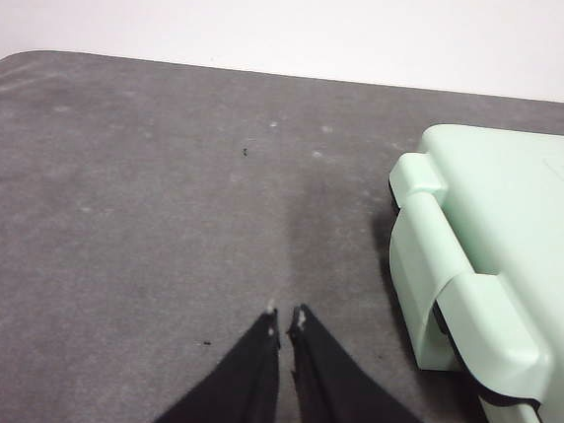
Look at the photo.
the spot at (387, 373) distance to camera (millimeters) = 249
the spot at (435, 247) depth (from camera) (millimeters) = 233
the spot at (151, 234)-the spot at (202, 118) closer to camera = spot at (151, 234)
